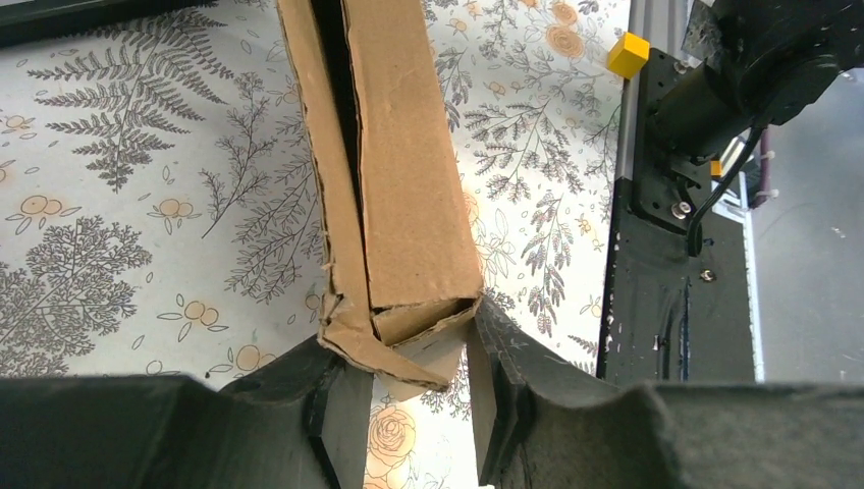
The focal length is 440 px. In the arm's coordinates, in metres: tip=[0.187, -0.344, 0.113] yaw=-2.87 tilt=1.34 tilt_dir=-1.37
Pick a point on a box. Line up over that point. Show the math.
Box: at (400, 301)
Spot straight below the gripper: (427, 304)
Offset right in the image ≈ -0.017 m
Offset up in the image ≈ -0.013 m
Image right, in the arm's axes = (cos(yaw), sin(yaw)) = (cos(-2.87), sin(-2.87)) = (-0.963, -0.268)
Image up, in the arm's axes = (-sin(yaw), cos(yaw)) = (0.268, -0.963)
Move = offset right × image right + offset up × image up = -0.017 × (-0.963, -0.268) + (-0.013) × (0.268, -0.963) = (0.013, 0.017) m
Goal = tip + move = (0.187, -0.344) + (0.013, 0.017) = (0.200, -0.327) m
Distance to move = √(0.013² + 0.017²) = 0.021 m
Lined up already (within 0.02 m)? 0.021 ≥ 0.02, so no
